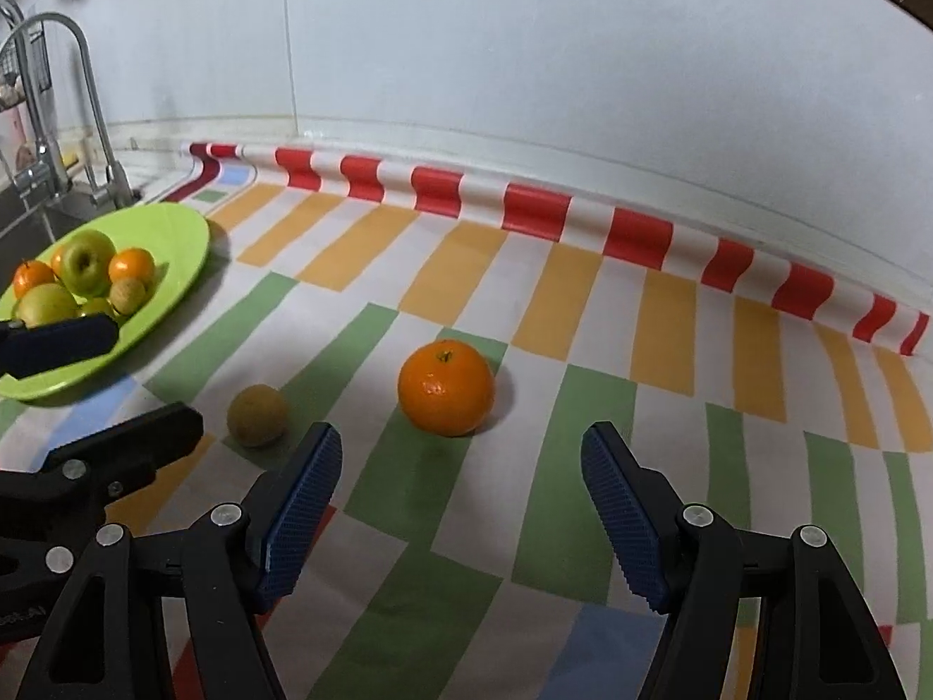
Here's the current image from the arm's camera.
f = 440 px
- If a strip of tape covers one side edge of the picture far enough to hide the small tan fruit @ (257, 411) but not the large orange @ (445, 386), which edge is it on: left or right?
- Left
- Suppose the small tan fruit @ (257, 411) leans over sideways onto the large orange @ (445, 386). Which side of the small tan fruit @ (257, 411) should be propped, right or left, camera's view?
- Right
